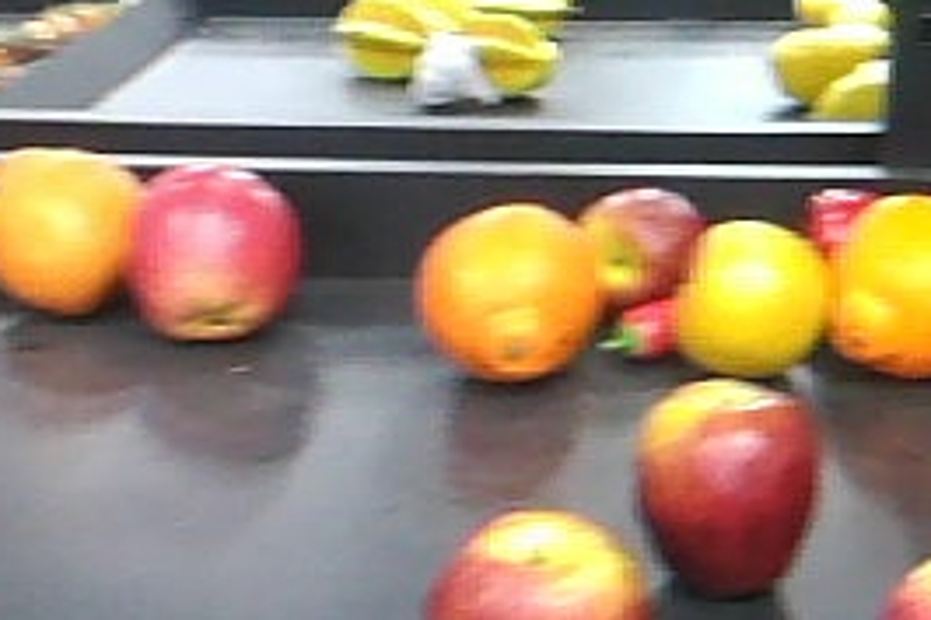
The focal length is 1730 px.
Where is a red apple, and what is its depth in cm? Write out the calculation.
Location: (726, 446)
Opposite edges: (729, 380), (729, 597)
Apparent span = 597 - 380 = 217 px
Real span ~ 8.7 cm
Depth = focal length * real span / apparent span = 1730 * 8.7 / 217 = 69.4 cm
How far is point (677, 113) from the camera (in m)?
1.438
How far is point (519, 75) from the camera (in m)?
1.477
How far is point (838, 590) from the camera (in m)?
0.709
